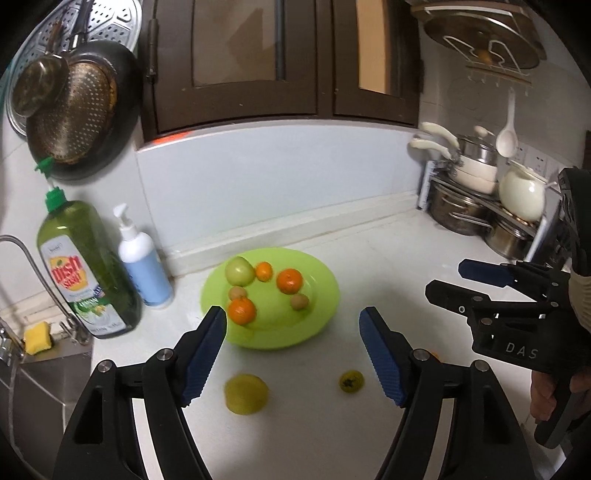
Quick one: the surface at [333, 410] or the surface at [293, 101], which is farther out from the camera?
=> surface at [293, 101]
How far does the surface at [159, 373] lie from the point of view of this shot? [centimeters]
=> 6.1
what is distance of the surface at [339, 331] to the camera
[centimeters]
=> 31.0
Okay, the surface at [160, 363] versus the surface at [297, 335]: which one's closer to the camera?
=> surface at [160, 363]
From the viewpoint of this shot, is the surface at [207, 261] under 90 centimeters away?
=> Yes.
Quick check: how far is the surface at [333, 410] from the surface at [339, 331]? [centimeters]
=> 12.0
